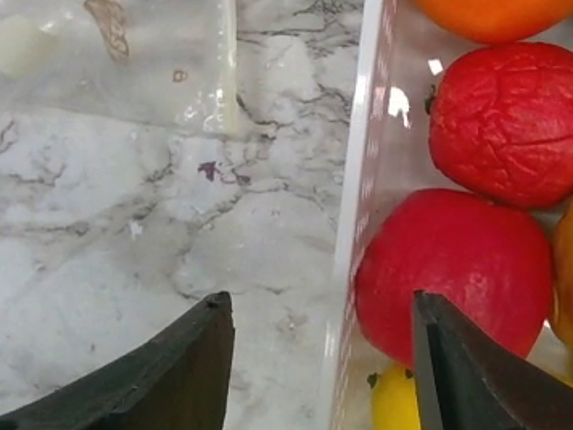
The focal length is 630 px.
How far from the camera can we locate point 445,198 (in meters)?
0.23

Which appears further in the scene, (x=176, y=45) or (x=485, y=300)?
(x=176, y=45)

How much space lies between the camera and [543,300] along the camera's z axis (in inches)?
8.78

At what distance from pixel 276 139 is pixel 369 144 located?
7.9 centimetres

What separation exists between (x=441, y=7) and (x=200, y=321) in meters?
0.16

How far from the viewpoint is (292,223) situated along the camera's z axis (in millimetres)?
297

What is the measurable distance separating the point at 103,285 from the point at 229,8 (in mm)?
144

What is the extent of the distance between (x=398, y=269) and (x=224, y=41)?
13.8 cm

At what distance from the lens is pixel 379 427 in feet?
0.85

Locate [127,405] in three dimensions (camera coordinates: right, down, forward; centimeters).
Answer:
(-2.1, 2.5, 8.4)

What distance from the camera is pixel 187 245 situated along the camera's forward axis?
30.6 cm

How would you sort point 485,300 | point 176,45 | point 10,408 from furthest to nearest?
point 10,408 → point 176,45 → point 485,300

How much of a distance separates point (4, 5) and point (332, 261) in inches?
6.98

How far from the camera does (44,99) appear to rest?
310 millimetres

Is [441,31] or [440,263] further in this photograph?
[441,31]

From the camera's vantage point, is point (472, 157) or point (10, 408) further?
point (10, 408)

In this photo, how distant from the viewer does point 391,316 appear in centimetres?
22.5

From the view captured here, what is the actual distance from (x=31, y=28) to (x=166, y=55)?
0.194ft

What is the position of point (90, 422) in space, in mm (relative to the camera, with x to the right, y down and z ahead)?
(-23, 25, 77)

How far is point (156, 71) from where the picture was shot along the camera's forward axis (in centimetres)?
30.0

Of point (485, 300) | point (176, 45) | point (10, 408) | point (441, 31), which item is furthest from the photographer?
point (10, 408)

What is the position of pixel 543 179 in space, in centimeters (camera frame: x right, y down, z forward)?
(9.3, -1.3, 22.1)

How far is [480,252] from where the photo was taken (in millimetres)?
217
